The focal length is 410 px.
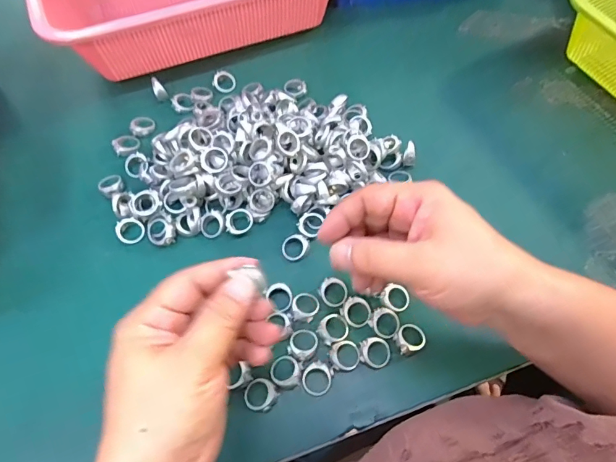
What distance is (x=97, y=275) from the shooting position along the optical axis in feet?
1.148

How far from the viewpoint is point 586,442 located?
0.177m

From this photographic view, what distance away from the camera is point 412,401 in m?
0.296

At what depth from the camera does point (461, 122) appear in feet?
1.321

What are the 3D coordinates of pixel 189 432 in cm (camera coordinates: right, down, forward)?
(-5.4, 9.2, 19.3)

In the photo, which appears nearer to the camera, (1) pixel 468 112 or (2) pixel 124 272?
(2) pixel 124 272

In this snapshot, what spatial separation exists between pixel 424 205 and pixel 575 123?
27.9 centimetres

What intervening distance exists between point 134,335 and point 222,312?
1.73 inches

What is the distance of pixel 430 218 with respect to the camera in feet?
0.734

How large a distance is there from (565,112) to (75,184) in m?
0.479

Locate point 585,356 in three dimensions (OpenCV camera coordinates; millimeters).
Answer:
(154, 70, 223)

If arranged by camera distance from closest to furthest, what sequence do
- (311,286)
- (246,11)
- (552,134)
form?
1. (311,286)
2. (552,134)
3. (246,11)

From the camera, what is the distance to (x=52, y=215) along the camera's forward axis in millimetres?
377

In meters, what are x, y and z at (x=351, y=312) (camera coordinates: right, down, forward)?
(0.034, 0.063, 0.319)

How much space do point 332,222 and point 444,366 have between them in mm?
148

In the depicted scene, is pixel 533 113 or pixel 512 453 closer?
pixel 512 453

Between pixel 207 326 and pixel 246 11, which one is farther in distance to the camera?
pixel 246 11

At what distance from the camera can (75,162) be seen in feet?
1.327

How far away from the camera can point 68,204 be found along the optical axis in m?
0.382

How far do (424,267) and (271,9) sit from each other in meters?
0.349

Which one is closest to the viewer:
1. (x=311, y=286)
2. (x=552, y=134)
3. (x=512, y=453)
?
(x=512, y=453)

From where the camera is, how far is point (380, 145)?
0.374 m

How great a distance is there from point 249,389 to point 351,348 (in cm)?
7.9
